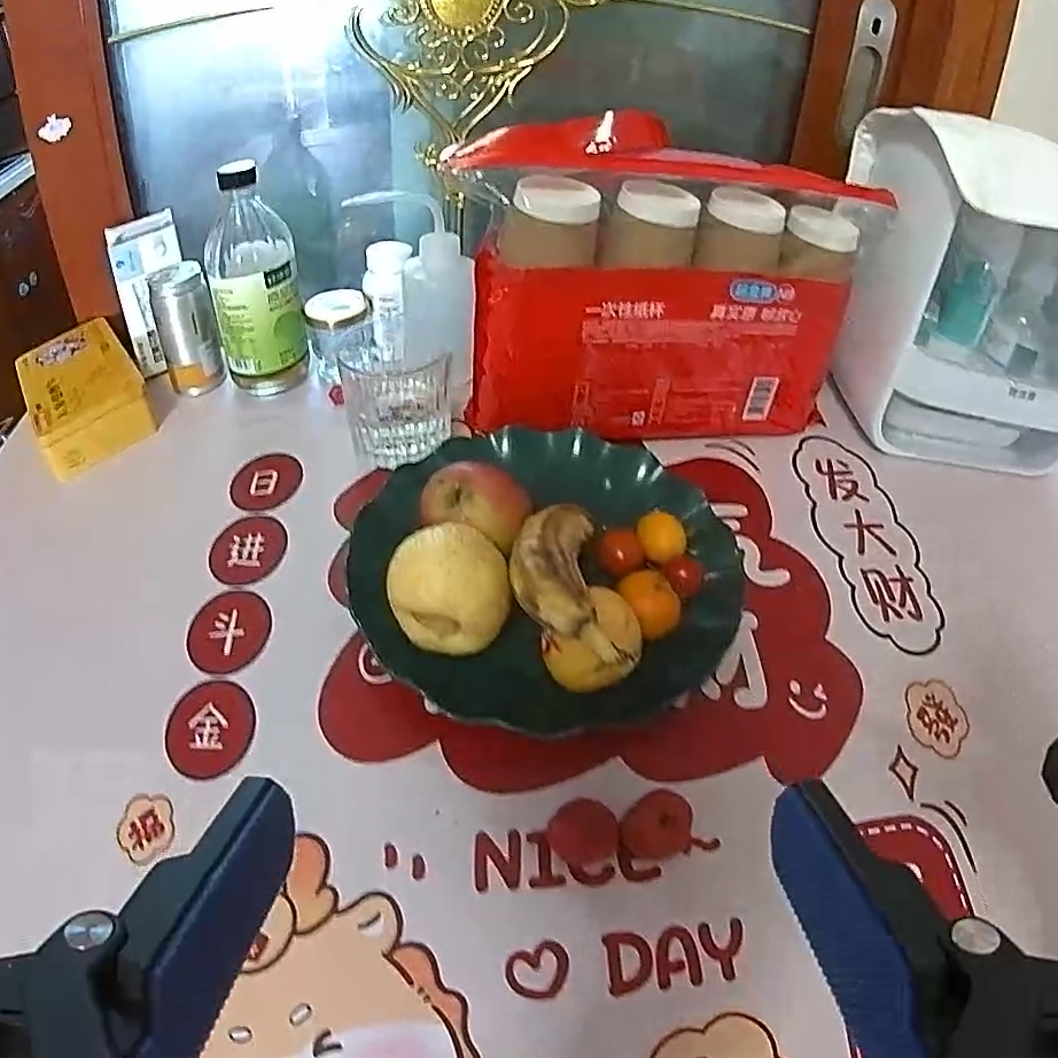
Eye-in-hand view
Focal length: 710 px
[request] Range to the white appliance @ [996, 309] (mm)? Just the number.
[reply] 436
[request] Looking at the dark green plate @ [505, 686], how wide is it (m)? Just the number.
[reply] 0.235
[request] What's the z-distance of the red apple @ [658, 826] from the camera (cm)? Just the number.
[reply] 33.2
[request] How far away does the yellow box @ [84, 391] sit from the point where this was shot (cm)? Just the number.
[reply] 48.1
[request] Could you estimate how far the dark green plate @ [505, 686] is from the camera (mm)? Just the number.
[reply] 376
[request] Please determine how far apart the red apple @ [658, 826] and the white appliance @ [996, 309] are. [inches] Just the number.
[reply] 18.7
